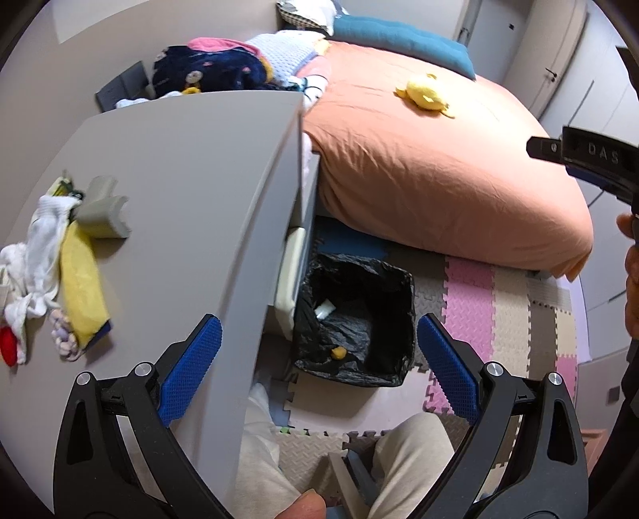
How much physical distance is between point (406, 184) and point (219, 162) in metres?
0.644

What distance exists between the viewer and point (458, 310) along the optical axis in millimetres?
926

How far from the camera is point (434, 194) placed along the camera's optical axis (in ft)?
2.404

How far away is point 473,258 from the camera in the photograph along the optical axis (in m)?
0.983

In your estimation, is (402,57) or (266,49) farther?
(402,57)

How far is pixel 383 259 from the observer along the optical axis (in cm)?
101.5

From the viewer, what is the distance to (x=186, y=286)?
154 mm

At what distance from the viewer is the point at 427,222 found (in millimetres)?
850

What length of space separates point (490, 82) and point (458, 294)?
185.7cm

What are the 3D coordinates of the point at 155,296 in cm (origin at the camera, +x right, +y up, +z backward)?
(-11.9, -3.0, -14.8)

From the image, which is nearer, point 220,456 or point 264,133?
point 220,456

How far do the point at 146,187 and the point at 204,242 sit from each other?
0.106m

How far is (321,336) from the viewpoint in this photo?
655 millimetres

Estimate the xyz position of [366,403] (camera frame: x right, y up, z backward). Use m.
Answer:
(0.162, -0.530, -0.758)

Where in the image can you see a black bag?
(393, 296)

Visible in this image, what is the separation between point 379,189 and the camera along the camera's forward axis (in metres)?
0.762

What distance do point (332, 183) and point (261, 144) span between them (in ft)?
1.865

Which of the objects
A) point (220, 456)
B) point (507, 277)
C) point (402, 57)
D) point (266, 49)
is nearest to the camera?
point (220, 456)
